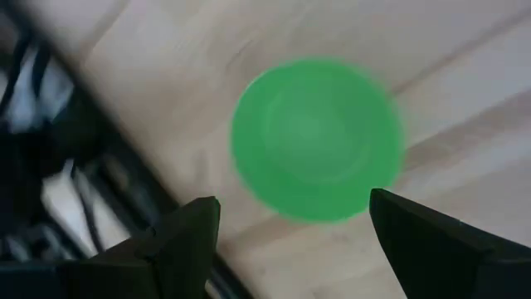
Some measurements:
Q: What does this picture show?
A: A blurry view of a round green bowl-like object on a pale wood-look surface, with dark gripper fingers at the bottom and black equipment on the left.
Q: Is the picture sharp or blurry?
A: Blurry
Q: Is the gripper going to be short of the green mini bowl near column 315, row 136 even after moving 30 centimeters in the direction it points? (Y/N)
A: N
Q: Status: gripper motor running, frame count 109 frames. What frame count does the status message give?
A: 109 frames
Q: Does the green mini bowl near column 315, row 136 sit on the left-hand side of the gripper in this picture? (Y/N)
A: N
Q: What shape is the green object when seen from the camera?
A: Round, roughly circular
